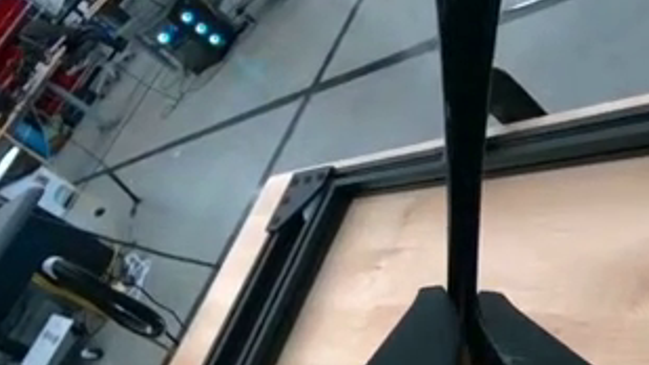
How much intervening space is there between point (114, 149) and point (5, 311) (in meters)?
4.46

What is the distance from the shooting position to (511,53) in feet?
7.50

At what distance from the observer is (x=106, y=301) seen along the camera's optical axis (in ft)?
4.55

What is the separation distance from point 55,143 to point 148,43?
1.07m

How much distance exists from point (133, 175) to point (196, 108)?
0.62 metres

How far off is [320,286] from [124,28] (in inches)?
187.20

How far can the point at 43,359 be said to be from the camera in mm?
3515

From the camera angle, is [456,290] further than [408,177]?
No

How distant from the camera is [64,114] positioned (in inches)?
206.70

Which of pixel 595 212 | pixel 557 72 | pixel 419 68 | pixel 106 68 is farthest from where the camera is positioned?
pixel 106 68

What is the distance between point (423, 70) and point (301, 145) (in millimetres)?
722

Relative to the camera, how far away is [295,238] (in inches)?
22.81

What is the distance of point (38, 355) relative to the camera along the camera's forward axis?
3.53 meters

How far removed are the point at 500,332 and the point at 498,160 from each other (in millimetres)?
356

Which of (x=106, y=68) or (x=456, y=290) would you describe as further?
(x=106, y=68)

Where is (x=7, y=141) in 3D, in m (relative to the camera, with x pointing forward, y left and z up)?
(4.992, 2.165, 0.277)

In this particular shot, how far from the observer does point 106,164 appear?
5228 millimetres

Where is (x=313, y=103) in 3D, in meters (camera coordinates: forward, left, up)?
(3.253, 0.040, 0.367)

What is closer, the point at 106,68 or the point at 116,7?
the point at 116,7

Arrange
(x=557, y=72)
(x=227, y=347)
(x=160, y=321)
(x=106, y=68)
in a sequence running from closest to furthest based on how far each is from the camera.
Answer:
(x=227, y=347) → (x=160, y=321) → (x=557, y=72) → (x=106, y=68)

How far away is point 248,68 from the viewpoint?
4.31 meters

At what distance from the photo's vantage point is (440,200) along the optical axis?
18.56 inches

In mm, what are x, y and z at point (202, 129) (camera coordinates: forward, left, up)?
(4259, 720, 320)
